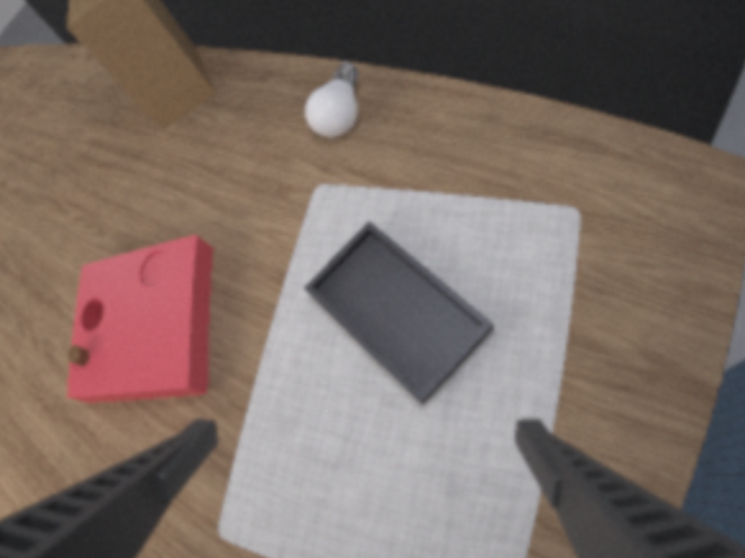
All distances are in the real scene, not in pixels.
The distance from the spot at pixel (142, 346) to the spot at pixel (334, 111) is 295 mm.
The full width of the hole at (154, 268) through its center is 40 mm.
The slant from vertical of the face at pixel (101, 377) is 90°.
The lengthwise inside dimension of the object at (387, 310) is 134 mm.
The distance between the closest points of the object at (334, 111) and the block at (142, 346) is 158 mm.
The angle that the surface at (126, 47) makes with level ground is 90°.
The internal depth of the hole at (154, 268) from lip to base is 4 mm.
